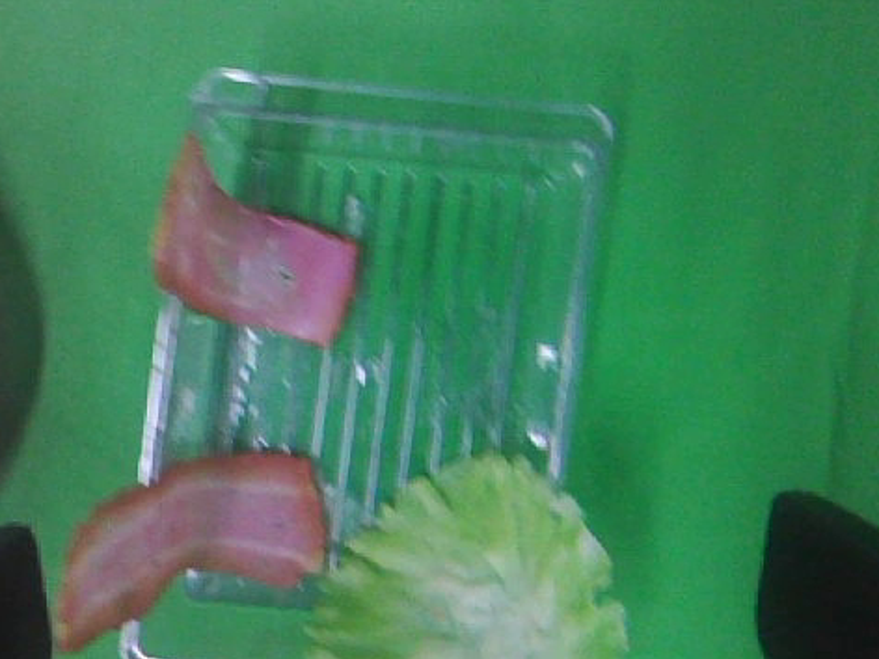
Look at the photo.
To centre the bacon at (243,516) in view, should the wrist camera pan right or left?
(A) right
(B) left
B

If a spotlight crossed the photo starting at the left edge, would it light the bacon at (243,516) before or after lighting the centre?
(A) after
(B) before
B

